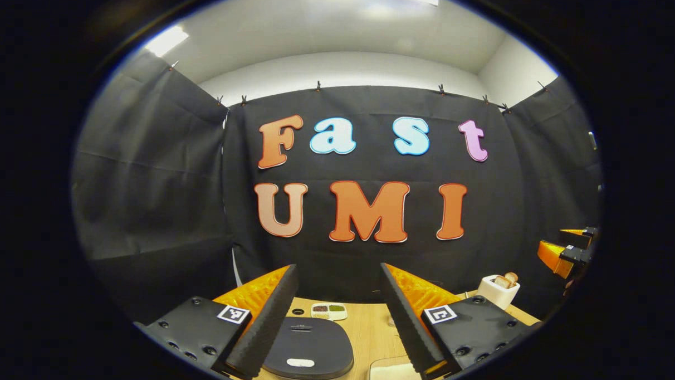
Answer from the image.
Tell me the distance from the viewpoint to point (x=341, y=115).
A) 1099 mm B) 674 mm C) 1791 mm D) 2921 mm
B
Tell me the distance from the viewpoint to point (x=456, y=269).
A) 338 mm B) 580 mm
B
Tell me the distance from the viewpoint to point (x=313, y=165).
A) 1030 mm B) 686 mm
B
